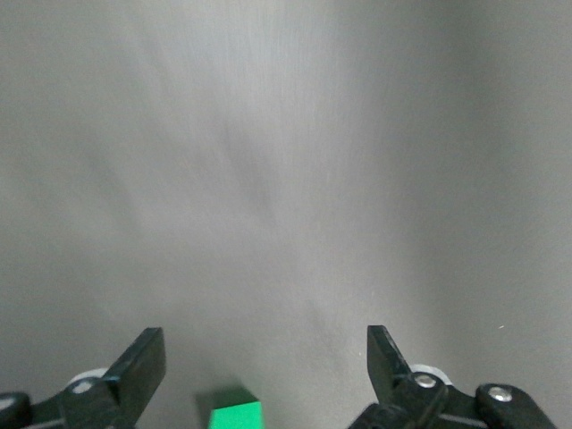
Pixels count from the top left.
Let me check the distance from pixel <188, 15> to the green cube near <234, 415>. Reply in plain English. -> Roughly 27.5 cm in a straight line.
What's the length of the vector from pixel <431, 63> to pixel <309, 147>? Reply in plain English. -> Around 10.2 cm, point to point.
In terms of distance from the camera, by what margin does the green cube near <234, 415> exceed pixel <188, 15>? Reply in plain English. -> Approximately 3.4 cm.
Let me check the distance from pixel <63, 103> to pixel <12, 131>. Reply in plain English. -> roughly 3.6 cm
